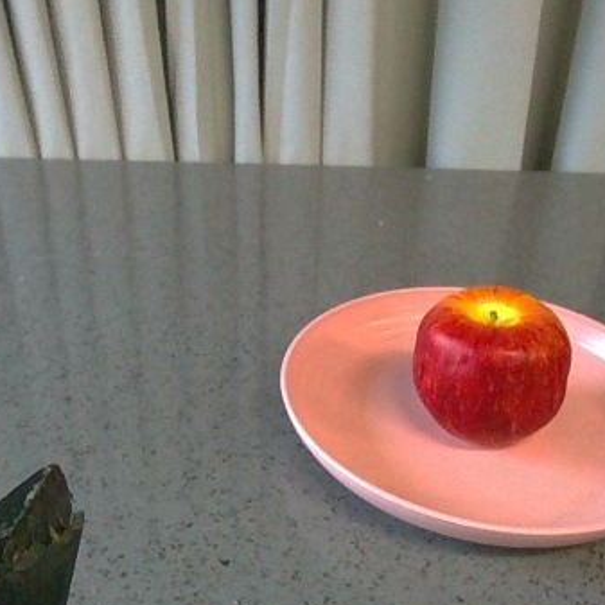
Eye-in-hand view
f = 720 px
Question: The apple seen at x=492, y=345: how wide?
Answer: 6.7 cm

Question: How far off is the plate seen at x=591, y=476 from whoever took this picture?
Answer: I'd estimate 31.8 cm.

